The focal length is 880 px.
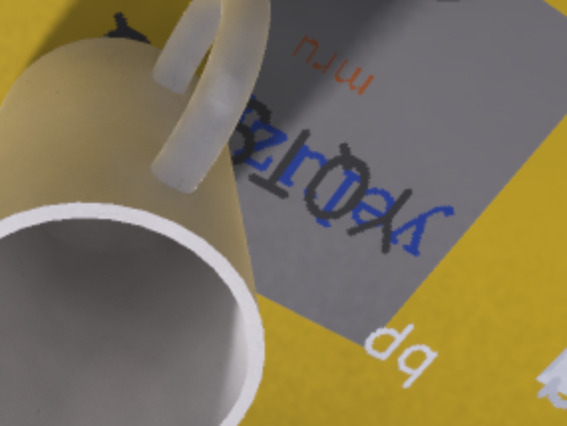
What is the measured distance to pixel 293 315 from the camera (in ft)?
0.969

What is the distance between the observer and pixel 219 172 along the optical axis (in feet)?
0.670

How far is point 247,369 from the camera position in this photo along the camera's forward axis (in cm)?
17.6

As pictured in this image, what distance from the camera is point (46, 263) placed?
0.822 ft

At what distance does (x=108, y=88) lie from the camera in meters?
0.209

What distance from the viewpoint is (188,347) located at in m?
0.216

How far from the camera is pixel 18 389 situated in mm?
198

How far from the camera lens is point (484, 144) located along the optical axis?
0.905 ft

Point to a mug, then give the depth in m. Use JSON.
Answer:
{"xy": [106, 301], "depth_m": 0.246}
